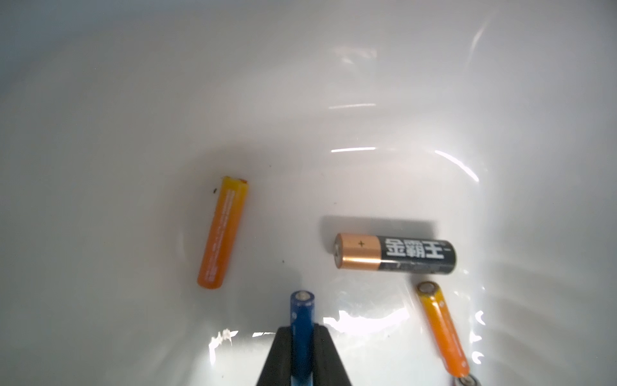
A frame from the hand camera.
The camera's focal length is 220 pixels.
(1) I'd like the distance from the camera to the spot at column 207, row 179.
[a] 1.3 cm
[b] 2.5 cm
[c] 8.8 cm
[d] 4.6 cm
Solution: c
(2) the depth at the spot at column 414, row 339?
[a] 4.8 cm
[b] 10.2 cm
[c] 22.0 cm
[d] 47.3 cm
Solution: b
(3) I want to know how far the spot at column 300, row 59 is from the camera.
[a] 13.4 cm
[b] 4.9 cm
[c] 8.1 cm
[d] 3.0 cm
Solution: c
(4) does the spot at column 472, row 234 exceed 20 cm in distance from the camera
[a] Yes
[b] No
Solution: b
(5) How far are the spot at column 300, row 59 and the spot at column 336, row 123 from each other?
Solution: 2.5 cm
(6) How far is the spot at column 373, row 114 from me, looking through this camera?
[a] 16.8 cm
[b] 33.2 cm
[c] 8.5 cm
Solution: c
